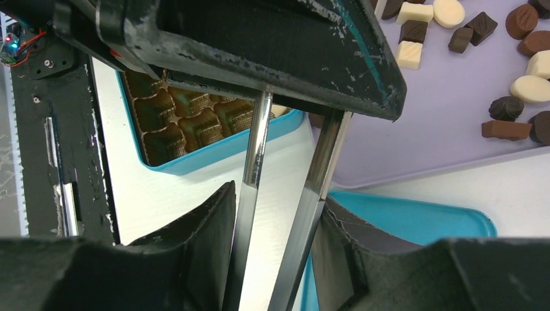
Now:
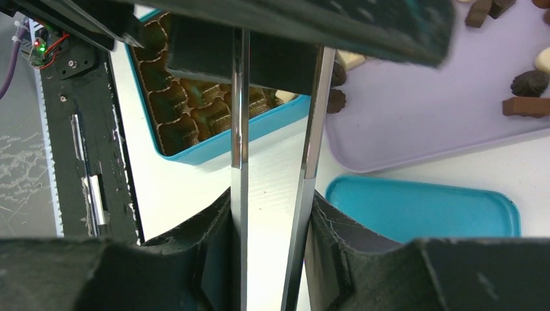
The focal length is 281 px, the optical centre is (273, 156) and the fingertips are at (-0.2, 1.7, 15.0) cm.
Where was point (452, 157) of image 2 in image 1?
[435, 175]
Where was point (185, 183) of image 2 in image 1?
[168, 193]
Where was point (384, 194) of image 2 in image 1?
[370, 209]
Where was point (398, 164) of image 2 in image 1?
[386, 180]
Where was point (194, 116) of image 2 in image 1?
[182, 125]
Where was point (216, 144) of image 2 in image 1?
[204, 155]
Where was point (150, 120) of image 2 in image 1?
[135, 128]
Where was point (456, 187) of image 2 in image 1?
[439, 204]
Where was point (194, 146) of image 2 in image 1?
[181, 157]
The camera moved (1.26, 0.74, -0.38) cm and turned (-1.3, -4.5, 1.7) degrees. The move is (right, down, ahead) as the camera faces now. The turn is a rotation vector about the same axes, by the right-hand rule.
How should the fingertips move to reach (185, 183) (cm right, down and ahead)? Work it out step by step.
Same point in image 1: (168, 193)
Lens distortion: small
Corrected for the turn = (168, 193) rotated by (1.3, 4.5, -1.7) degrees = (194, 188)
Parallax in x = 194 - 185 = 9 px, too small to triangulate
Estimated depth ≈ 36.0 cm
Right of the camera = (x - centre x) × depth / focal length = (185 - 273) × 36.0 / 281 = -11.3 cm
Down from the camera = (y - centre y) × depth / focal length = (183 - 156) × 36.0 / 281 = 3.5 cm
From the fingertips = (right, down, depth) - fingertips = (-11.3, 3.5, 36.0) - (-0.2, 1.7, 15.0) = (-11.1, 1.8, 21.0) cm
Between the fingers? no
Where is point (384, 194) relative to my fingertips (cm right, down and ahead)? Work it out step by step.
Same point in image 1: (370, 209)
Lens distortion: small, but the shift is too small to rely on once the turn is undone
Estimated depth ≈ 30.1 cm
Right of the camera = (x - centre x) × depth / focal length = (384 - 273) × 30.1 / 281 = 11.9 cm
Down from the camera = (y - centre y) × depth / focal length = (194 - 156) × 30.1 / 281 = 4.1 cm
From the fingertips = (right, down, depth) - fingertips = (11.9, 4.1, 30.1) - (-0.2, 1.7, 15.0) = (12.1, 2.4, 15.1) cm
Between the fingers? no
